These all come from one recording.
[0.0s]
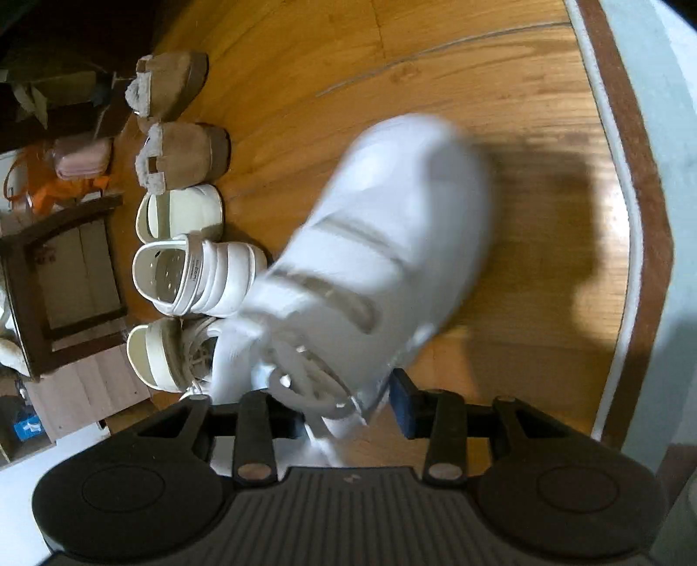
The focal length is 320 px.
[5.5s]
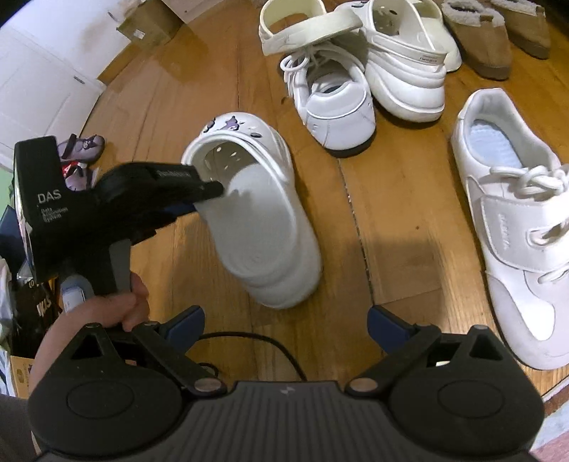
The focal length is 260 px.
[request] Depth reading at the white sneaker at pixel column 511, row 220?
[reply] 13.4 cm
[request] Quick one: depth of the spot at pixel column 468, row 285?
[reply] 19.8 cm
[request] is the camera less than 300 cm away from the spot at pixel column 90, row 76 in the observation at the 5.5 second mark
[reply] Yes
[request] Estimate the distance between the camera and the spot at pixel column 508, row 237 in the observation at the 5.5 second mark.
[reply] 14.2 cm
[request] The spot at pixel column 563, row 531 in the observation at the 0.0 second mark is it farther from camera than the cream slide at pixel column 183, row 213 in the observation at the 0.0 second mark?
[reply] No
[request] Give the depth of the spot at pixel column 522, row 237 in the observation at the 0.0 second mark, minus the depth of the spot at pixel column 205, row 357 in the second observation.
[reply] -13.1 cm
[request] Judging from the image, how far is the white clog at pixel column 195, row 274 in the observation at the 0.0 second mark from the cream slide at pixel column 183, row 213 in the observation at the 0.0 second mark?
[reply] 17.2 cm
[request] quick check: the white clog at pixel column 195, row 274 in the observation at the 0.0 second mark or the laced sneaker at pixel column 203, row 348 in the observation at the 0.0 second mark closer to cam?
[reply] The white clog
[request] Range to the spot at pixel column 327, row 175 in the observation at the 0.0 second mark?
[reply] 25.1 cm
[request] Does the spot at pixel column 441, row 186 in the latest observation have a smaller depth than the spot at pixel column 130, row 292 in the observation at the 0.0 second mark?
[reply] Yes
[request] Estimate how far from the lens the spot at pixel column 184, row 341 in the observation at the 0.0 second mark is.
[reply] 34.1 cm
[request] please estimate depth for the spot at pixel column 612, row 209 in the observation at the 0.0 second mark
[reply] 12.7 cm
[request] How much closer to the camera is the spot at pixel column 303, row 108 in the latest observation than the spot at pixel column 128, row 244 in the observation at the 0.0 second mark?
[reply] 53.9 cm
